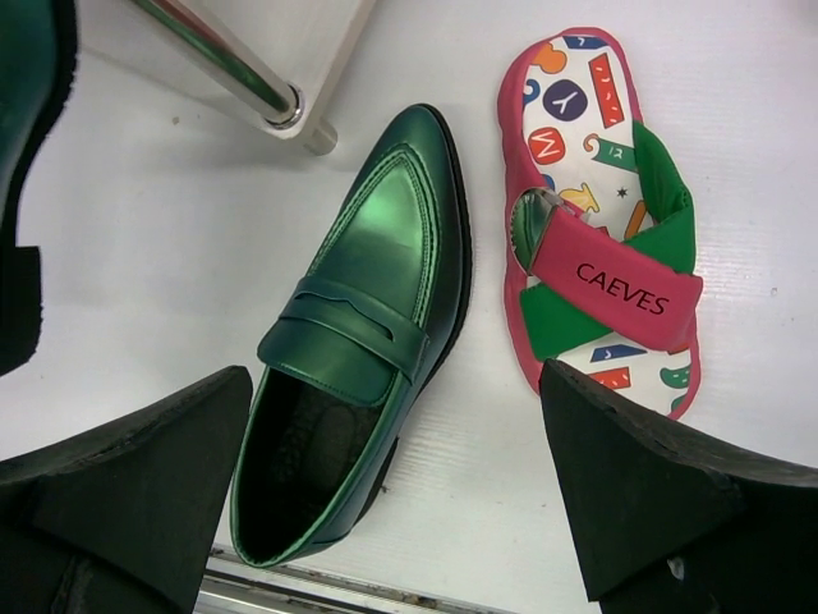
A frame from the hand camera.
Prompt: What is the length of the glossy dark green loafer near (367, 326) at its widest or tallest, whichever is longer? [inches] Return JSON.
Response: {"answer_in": 10.7}

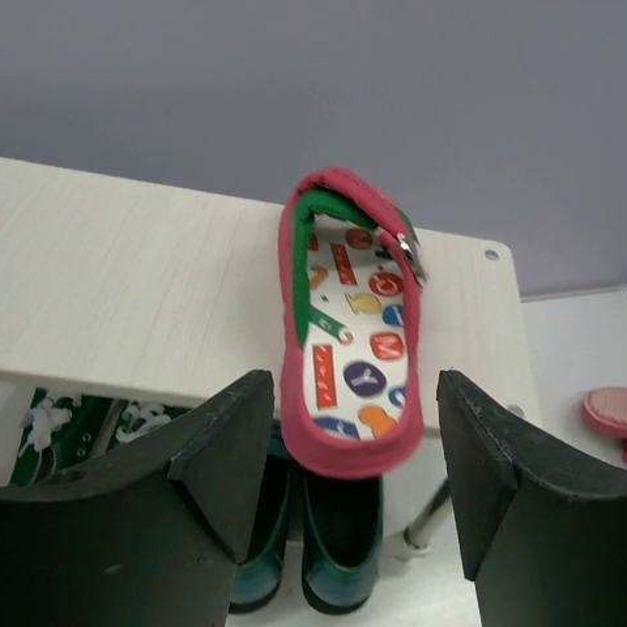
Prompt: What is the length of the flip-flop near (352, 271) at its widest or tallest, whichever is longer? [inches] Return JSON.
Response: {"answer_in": 7.6}

